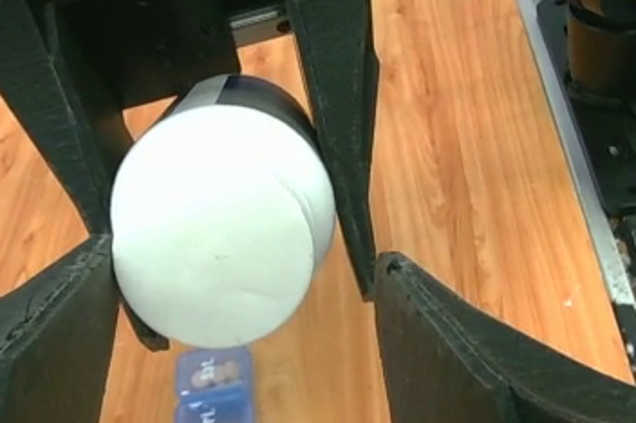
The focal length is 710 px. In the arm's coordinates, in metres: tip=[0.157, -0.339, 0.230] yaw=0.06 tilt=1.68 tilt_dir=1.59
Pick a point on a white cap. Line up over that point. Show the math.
White cap: at (224, 199)
Going straight down, the gripper lands at: (246, 258)
Offset right in the picture ≈ 0.004 m
Offset up in the picture ≈ -0.005 m, after correcting for the viewing angle (in raw pixels, the point is above the landing spot)
Picture right, in the arm's axes = (cos(yaw), sin(yaw)) = (cos(0.06), sin(0.06)) = (0.998, 0.060)
Picture up, in the arm's axes = (-sin(yaw), cos(yaw)) = (-0.060, 0.998)
Move = offset right · picture right + offset up · picture up = 0.004 · (0.998, 0.060) + (-0.005) · (-0.060, 0.998) = (0.004, -0.005) m
Goal = tip + move = (0.157, -0.339) + (0.004, -0.005) = (0.161, -0.344) m
Length of the move = √(0.004² + (-0.005)²) = 0.006 m
Lined up already (within 0.02 m)? 0.006 < 0.02, so yes
